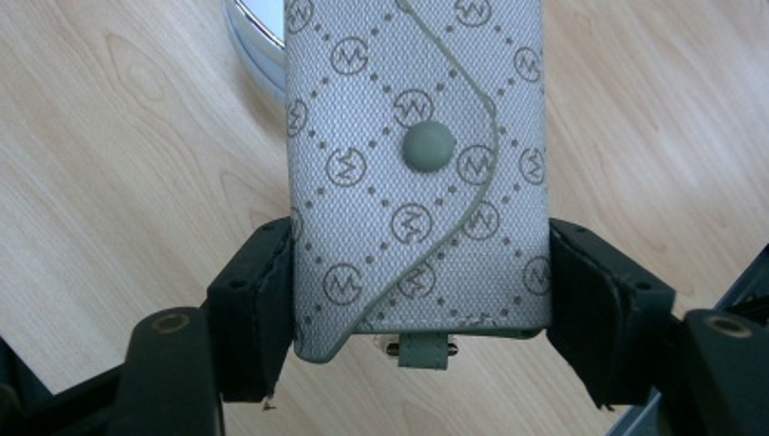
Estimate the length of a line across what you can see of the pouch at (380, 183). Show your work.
Physical size ~ 5.4 cm
Edge pixels: (290, 186), (544, 178)
Size in the image = sqrt((544 - 290)**2 + (186 - 178)**2) = 254 px
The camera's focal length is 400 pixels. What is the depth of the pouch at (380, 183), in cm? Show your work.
Distance = focal length * physical size / size in the image = 400 * 5.4 / 254 = 8.5 cm
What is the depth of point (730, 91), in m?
0.326
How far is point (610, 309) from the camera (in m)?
0.069
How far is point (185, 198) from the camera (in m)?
0.221
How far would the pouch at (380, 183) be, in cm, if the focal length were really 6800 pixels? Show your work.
Distance = focal length * physical size / size in the image = 6800 * 5.4 / 254 = 144.6 cm
